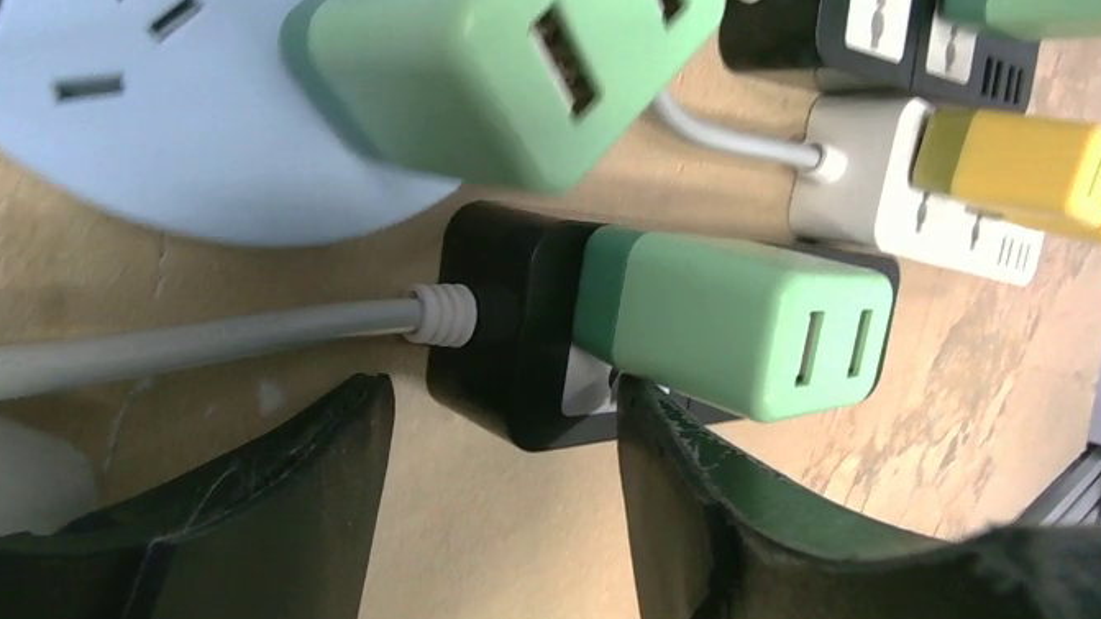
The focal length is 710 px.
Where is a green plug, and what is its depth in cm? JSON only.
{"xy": [742, 320], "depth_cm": 10.8}
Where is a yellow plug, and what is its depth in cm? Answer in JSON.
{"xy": [1021, 165], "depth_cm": 19.8}
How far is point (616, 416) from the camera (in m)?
0.14
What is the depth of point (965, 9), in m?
0.20
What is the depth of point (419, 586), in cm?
17.1
